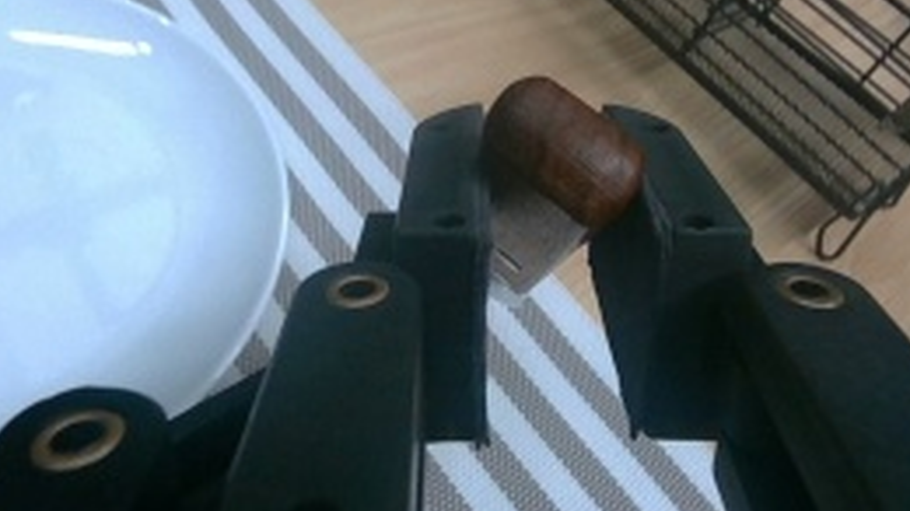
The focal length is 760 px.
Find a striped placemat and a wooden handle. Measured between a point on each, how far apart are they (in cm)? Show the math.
Striped placemat: at (568, 495), depth ≈ 24.1 cm
Wooden handle: at (579, 159), depth ≈ 8.7 cm
Difference in the image plane ≈ 11.2 cm
Depth difference = 24.1 - 8.7 = 15.4 cm
Straight-line distance = √(difference in the image plane² + depth difference²) = √(11.2² + 15.4²) = 19.0 cm
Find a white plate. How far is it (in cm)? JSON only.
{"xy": [8, 194], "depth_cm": 24.8}
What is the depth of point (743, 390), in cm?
7.3
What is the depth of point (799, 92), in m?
0.42
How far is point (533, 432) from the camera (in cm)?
25.1
